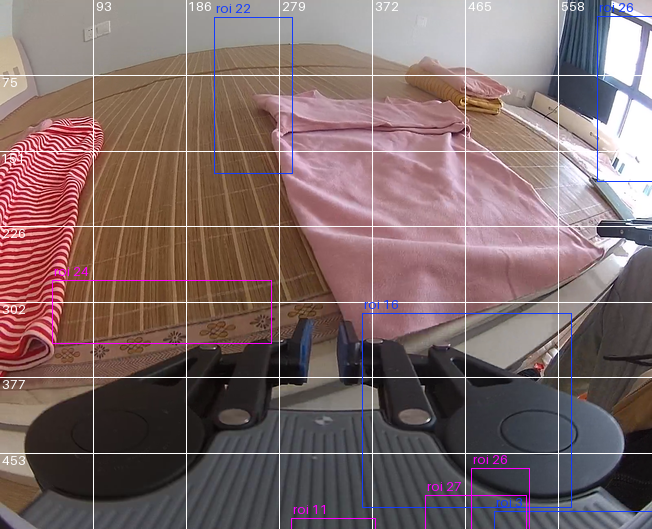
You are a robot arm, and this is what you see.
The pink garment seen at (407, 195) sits 313 millimetres from the camera.
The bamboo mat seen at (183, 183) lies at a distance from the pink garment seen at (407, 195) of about 247 millimetres.
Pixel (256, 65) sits 859 millimetres from the camera.
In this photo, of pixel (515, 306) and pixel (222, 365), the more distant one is pixel (515, 306).
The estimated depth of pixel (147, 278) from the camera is 220 millimetres.
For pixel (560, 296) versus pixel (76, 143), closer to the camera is pixel (560, 296).
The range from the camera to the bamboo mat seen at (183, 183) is 310 millimetres.
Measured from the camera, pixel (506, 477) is 38 millimetres away.
